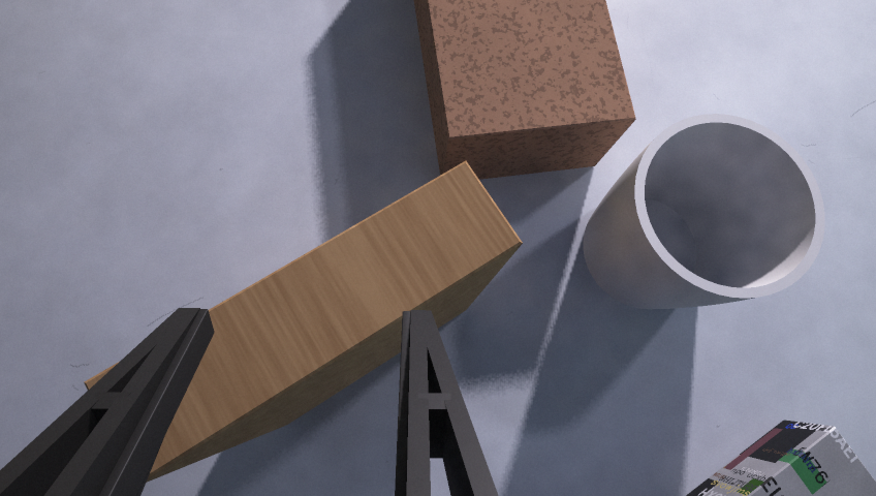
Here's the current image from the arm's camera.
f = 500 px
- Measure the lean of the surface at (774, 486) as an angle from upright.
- Approximately 89 deg
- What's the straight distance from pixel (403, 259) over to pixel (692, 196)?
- Approximately 24.5 centimeters
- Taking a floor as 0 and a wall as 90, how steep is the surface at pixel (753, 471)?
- Approximately 90 deg
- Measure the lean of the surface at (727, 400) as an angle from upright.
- Approximately 90 deg
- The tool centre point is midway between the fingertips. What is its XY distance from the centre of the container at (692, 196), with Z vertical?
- Approximately 18.6 centimeters
